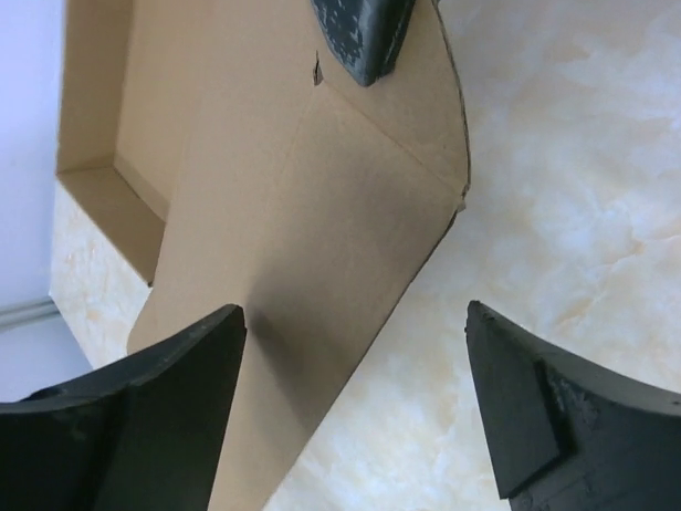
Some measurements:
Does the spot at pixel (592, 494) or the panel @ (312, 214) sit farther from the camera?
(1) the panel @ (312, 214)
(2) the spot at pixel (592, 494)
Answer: 1
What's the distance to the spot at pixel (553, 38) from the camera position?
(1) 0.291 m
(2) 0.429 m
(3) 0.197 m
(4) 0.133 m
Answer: 3
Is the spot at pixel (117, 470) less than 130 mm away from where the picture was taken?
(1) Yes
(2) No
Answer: 1
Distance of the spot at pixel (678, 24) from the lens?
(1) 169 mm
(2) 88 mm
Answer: 1
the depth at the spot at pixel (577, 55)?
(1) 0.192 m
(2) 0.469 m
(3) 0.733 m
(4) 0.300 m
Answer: 1
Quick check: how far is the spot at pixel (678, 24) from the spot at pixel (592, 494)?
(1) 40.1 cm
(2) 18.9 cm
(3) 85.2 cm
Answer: 2
